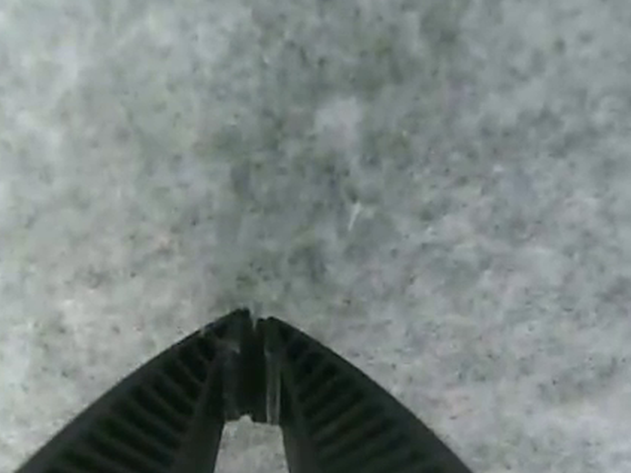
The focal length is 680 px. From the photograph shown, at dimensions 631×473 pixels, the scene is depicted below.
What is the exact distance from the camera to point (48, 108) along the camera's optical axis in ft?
0.372

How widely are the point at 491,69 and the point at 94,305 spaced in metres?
0.083

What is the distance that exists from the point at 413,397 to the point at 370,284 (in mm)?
29

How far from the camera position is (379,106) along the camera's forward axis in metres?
0.115

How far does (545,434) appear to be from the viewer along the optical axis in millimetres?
143

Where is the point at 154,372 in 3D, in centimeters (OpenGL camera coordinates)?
(-2.6, -2.2, -10.7)

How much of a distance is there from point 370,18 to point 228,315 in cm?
5.9

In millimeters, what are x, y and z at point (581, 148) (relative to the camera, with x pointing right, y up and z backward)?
(46, 15, -119)

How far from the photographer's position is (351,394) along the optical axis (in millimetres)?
104

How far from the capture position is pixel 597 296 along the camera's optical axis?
13.0 centimetres

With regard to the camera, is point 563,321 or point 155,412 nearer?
point 155,412

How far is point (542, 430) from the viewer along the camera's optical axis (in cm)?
14.2

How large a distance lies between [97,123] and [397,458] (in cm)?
7.3

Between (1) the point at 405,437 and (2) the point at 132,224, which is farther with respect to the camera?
(2) the point at 132,224

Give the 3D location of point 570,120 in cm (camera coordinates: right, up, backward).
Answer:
(4.3, 2.0, -11.7)

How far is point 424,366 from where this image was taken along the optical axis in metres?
0.135

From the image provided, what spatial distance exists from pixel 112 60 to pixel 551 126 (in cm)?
7.5

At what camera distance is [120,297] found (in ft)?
0.415

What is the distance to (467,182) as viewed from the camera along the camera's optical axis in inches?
4.76

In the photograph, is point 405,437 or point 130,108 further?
point 130,108
